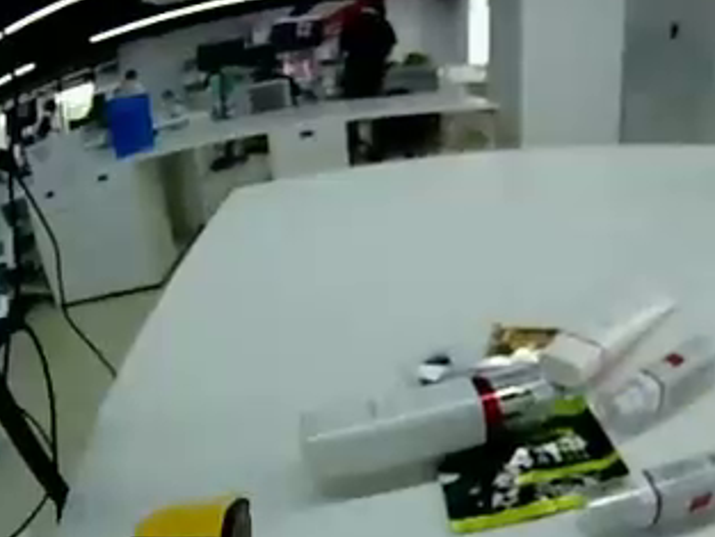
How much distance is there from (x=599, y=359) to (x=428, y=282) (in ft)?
0.783

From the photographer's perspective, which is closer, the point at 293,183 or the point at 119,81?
the point at 293,183

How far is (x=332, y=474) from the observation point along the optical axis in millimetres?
295

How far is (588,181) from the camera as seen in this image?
2.787 ft

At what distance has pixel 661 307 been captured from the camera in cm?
39.3

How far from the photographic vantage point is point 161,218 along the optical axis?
270.8 centimetres

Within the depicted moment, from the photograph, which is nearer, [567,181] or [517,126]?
[567,181]

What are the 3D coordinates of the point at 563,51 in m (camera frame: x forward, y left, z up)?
(2.466, -1.121, 1.309)

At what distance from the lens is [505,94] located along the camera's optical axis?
2764 mm

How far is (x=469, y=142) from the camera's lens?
2969 mm

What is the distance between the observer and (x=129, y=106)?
251.3 centimetres

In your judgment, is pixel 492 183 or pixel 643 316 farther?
pixel 492 183

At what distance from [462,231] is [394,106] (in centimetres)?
218.0

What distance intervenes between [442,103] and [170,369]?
2456mm

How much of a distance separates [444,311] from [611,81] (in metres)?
2.810

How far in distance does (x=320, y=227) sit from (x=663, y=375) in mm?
576

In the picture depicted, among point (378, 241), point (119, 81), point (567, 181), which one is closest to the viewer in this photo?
point (378, 241)

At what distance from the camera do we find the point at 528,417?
0.978 feet

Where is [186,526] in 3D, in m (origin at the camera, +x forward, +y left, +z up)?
(0.094, 0.043, -0.055)

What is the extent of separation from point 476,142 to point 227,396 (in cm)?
283.3

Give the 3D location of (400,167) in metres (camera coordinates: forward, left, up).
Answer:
(1.088, -0.093, 0.228)

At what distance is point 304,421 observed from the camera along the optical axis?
1.010ft

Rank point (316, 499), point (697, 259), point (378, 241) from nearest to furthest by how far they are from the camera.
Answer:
point (316, 499), point (697, 259), point (378, 241)
